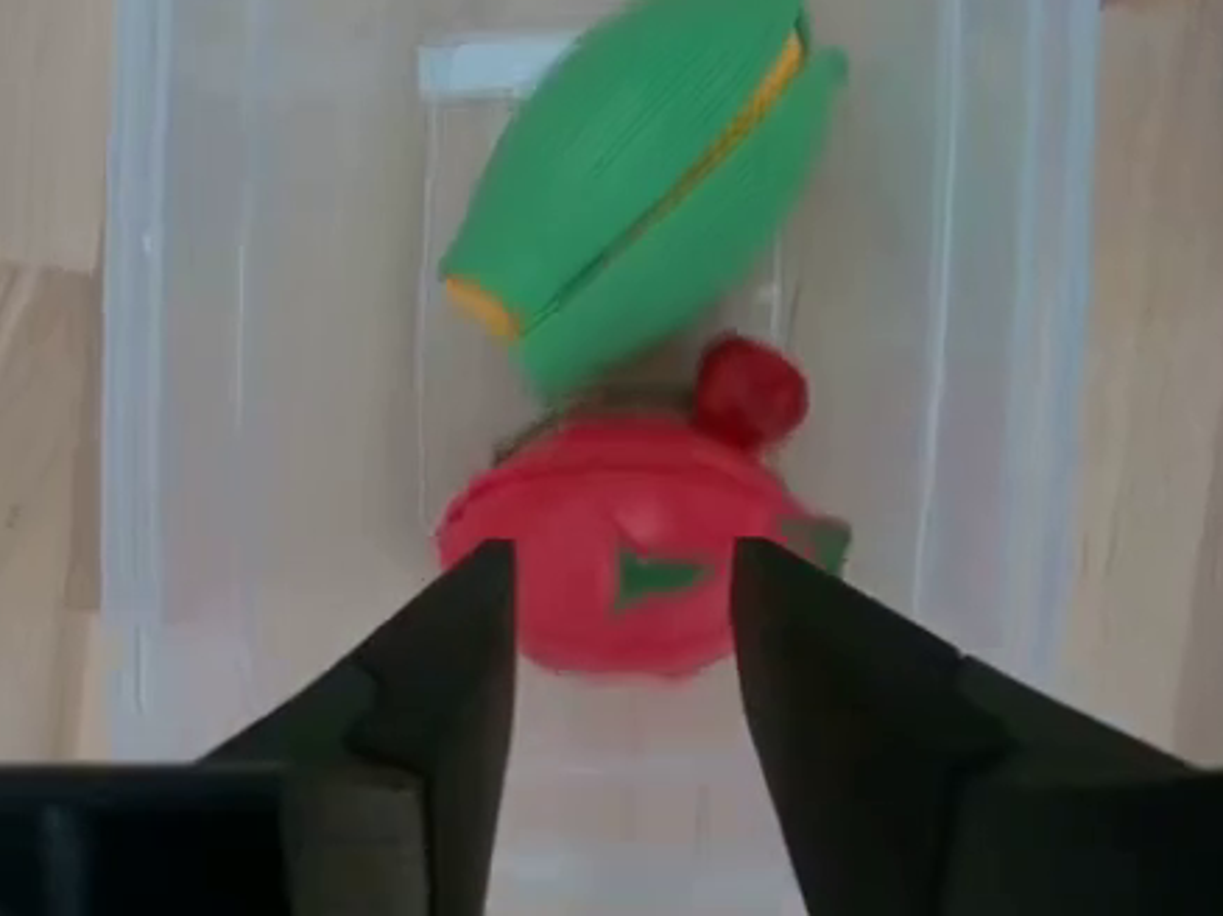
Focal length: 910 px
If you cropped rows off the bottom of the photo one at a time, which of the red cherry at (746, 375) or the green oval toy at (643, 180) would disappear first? the red cherry
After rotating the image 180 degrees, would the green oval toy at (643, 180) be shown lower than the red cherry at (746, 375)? yes
